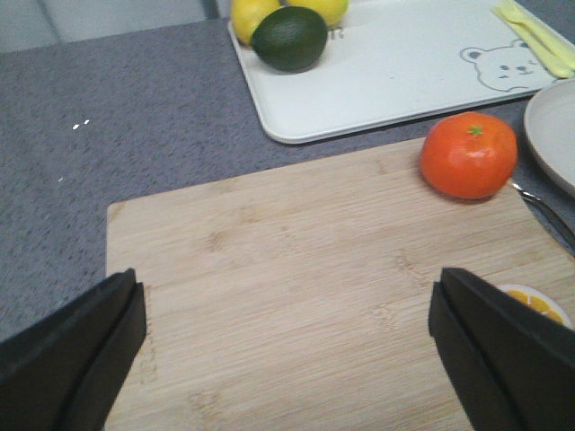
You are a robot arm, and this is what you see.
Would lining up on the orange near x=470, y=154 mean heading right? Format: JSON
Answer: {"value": true}
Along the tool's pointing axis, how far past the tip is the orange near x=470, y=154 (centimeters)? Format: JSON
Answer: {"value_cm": 22.5}
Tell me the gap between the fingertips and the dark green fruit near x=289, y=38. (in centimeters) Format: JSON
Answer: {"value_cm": 41.3}
